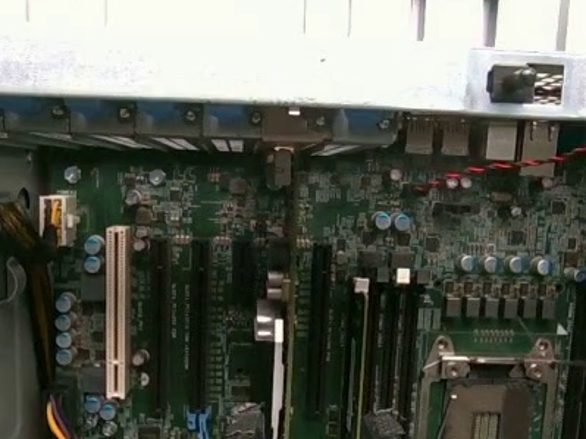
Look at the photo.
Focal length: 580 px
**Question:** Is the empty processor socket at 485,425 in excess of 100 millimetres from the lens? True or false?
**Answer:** true

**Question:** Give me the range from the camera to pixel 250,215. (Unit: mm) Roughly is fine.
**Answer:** The camera sees pixel 250,215 at a depth of 296 millimetres.

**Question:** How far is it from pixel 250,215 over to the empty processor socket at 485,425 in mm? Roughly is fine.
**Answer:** Measured in 3D, the distance from pixel 250,215 to the empty processor socket at 485,425 is 173 millimetres.

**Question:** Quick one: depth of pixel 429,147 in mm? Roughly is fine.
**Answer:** The camera's distance to pixel 429,147 comes out to 286 millimetres.

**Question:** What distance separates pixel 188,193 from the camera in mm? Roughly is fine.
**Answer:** In this image, the depth of pixel 188,193 is roughly 293 millimetres.

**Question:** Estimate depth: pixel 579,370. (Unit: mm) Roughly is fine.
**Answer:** Pixel 579,370 appears at a camera distance of 312 millimetres.

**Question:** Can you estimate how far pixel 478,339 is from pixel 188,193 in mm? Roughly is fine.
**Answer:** As the crow flies, pixel 188,193 to pixel 478,339 is 172 millimetres.

